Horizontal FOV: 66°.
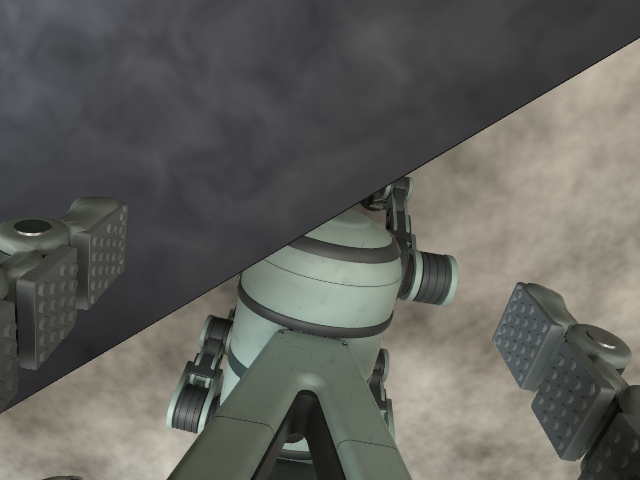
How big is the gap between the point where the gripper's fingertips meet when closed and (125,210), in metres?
0.06

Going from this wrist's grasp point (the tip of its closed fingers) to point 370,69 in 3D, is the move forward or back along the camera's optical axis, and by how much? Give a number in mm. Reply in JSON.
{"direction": "forward", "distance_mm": 244}

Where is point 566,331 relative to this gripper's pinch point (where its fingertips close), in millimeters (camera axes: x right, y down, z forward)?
(65, 14, -19)

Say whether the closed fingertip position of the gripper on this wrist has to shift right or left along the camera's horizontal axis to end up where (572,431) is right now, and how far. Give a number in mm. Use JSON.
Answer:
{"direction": "right", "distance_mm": 58}

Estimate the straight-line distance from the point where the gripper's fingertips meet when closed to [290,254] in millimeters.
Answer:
575

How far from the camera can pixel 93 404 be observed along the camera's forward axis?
5.385ft

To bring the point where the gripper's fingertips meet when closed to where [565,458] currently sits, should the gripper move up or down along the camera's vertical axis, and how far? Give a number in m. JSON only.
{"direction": "down", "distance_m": 0.040}

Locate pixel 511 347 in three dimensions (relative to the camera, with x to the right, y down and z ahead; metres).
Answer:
(0.056, 0.032, 0.144)

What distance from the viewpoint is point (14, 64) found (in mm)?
397

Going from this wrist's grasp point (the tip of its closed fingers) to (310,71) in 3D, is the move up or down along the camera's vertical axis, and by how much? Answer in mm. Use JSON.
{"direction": "up", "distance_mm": 146}

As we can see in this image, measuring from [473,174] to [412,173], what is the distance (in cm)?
16.1

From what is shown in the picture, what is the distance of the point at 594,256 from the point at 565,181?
0.826 feet

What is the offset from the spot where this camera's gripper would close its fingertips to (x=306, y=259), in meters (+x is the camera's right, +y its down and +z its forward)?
(-0.020, 0.018, 0.569)

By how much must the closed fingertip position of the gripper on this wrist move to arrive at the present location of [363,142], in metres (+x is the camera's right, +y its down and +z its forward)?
(0.036, -0.093, 0.267)

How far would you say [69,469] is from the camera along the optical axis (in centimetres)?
176.2

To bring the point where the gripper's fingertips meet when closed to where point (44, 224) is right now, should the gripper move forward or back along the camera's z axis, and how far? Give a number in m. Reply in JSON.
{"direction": "back", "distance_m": 0.034}

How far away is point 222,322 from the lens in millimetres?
1061

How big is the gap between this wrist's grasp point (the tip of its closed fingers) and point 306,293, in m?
0.58

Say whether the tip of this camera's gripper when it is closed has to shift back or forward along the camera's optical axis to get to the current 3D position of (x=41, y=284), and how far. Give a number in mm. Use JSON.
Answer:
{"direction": "back", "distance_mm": 50}

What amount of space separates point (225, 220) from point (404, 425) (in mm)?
1413
